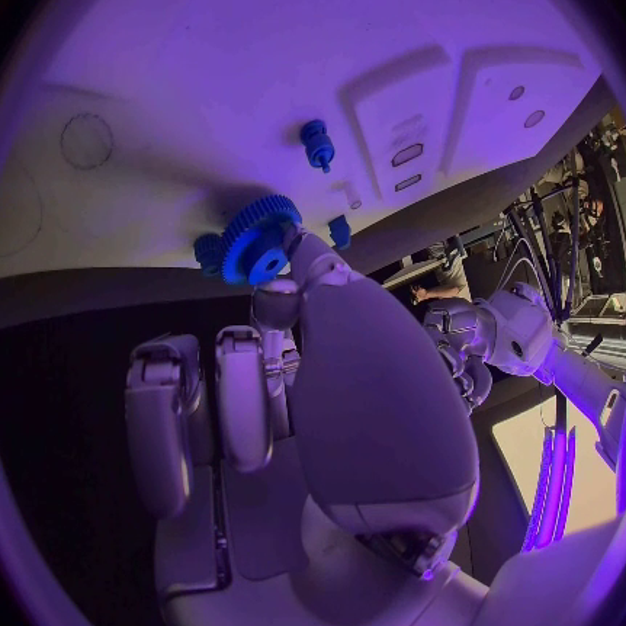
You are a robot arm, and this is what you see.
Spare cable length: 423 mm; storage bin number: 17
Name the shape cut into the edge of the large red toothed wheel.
Teeth, but the wheel is blue, not red.
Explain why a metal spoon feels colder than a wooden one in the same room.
Metal conducts heat away from your hand faster than wood does.
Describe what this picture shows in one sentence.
Under purple light, a robotic hand reaches toward blue plastic parts on a pale surface, with another robotic hand and a cluttered workspace in the background.
In this image, is the spot at (199,240) over 6 centimeters away from the camera? (yes/no)
yes
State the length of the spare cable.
423 mm
